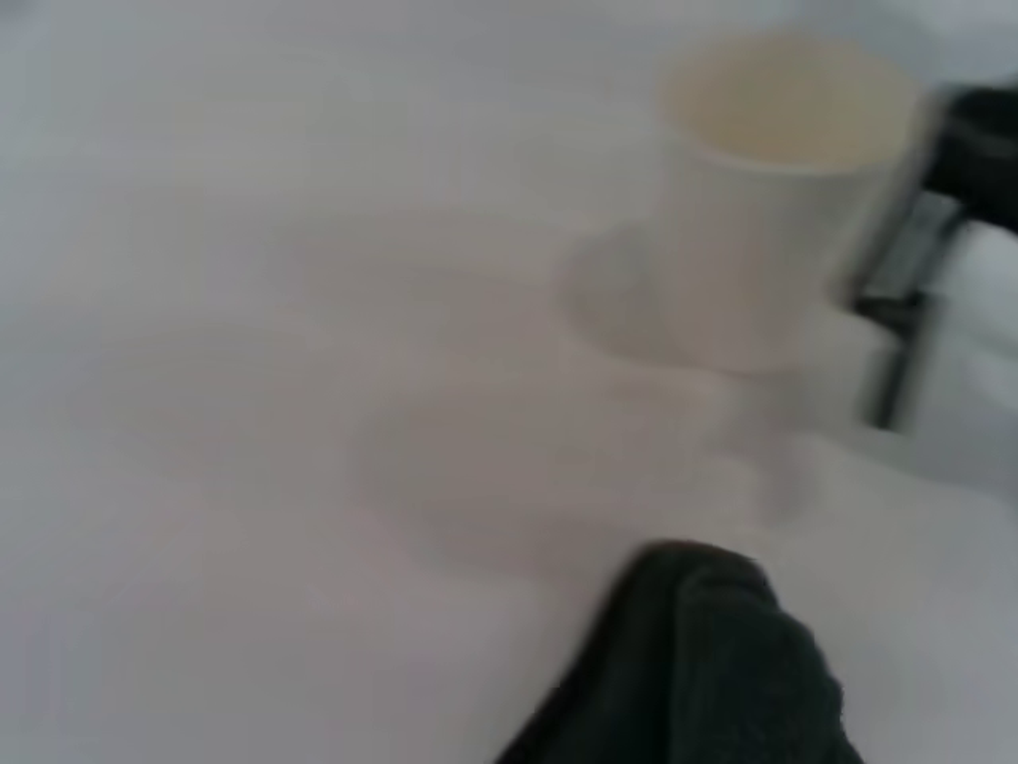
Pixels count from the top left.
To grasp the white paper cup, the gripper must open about 5.5 cm.
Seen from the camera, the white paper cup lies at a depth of 26.6 cm.
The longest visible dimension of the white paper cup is 9.0 cm.
